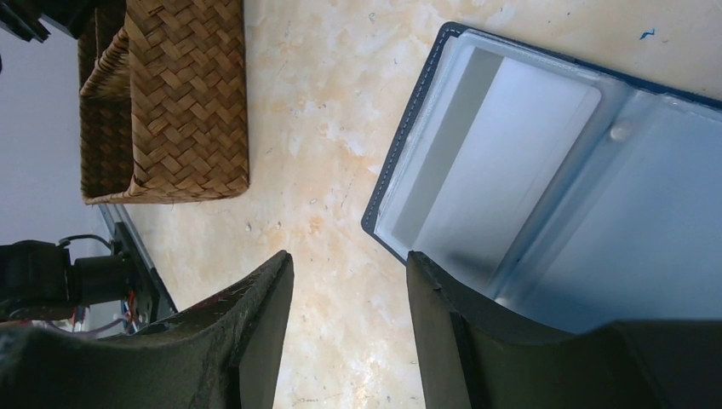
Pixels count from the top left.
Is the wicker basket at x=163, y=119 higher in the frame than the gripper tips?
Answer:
Yes
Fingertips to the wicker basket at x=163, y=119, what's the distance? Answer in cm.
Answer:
Around 17.6 cm
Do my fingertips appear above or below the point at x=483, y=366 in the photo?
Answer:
Above
